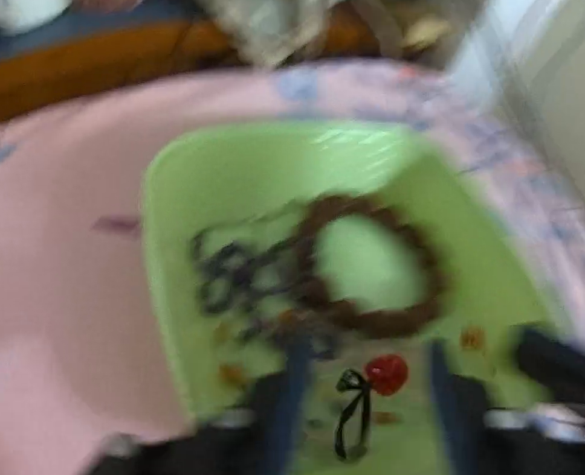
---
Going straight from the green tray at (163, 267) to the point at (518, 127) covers 20.3 in.
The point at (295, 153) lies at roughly 7.6 in from the camera.
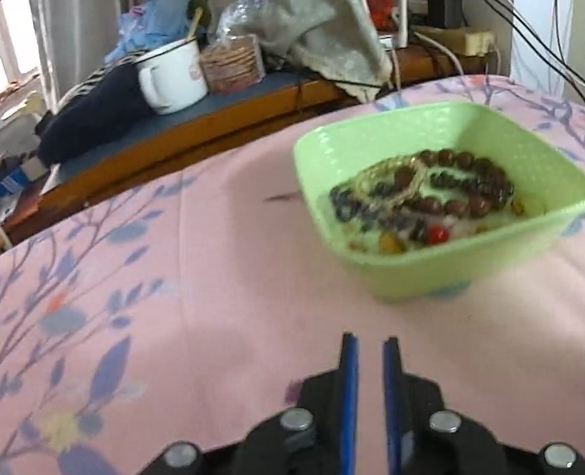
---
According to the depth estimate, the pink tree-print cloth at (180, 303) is 9.8 in from the camera.
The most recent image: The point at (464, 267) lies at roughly 7.3 in from the camera.
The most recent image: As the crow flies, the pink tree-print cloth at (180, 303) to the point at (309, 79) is 12.8 in.
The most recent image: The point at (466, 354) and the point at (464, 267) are 1.9 in apart.
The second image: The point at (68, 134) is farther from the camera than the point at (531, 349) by 10.7 in.
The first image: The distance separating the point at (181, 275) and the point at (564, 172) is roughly 19.4 in.
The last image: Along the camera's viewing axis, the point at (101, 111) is 16.8 in out.
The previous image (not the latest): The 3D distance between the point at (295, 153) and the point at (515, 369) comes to 5.9 in.
